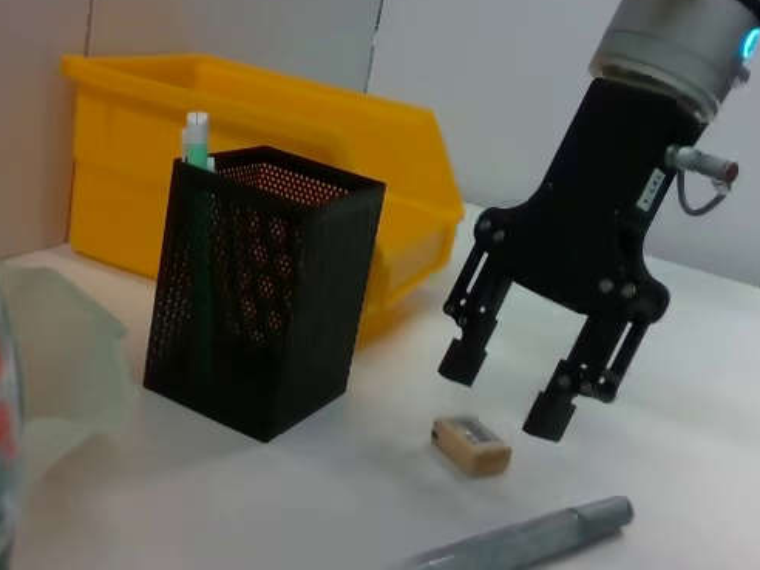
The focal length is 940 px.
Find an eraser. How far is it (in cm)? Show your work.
Pixel: (471, 442)
Opposite edges: (438, 419), (501, 471)
Span in the image = sqrt((501 - 438)^2 + (471 - 419)^2) = 82 px
True span ≈ 3.5 cm
Depth = focal length * true span / span in the image = 940 * 3.5 / 82 = 40.1 cm
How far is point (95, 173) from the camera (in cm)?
56.0
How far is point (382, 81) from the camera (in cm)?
93.9
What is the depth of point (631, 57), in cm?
36.6
